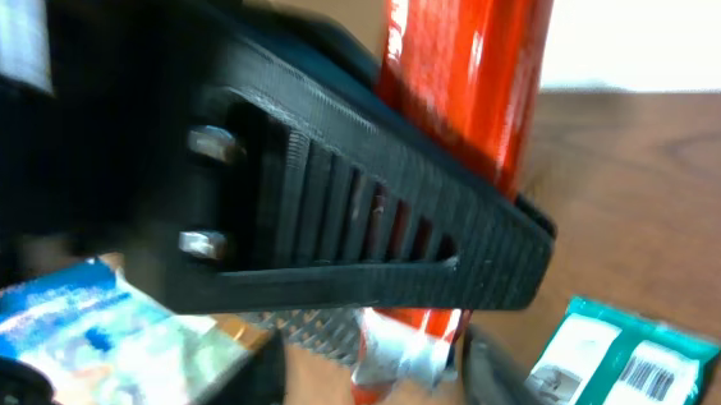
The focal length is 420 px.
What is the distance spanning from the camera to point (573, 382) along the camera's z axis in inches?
15.41

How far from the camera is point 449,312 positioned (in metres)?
0.084

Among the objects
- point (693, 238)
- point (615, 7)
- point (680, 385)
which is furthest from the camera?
point (615, 7)

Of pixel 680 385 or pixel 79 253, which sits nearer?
pixel 79 253

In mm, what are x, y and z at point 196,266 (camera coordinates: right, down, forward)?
(-32, 13, 82)

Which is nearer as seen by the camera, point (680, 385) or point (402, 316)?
point (402, 316)

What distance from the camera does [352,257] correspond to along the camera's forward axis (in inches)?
2.98

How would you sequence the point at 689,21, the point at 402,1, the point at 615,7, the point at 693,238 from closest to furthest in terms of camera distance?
1. the point at 402,1
2. the point at 693,238
3. the point at 689,21
4. the point at 615,7

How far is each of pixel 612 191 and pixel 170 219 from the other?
22.71 inches

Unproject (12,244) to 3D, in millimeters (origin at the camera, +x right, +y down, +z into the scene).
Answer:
(-64, 8, 77)

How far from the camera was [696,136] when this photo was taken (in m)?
0.493

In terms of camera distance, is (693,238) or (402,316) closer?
(402,316)

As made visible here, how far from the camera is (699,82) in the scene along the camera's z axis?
53.2 centimetres

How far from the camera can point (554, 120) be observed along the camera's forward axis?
0.713 m

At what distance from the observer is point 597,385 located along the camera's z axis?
376 millimetres

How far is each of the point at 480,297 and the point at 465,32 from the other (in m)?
0.044

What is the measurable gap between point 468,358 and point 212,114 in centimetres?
6.9

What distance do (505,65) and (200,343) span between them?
1010mm

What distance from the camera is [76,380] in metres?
0.869

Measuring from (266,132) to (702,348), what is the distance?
0.430m

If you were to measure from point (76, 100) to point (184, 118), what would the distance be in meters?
0.020

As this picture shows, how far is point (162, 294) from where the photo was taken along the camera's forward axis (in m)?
0.086

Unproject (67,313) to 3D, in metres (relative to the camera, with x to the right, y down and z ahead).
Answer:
(-0.592, 0.225, 0.835)
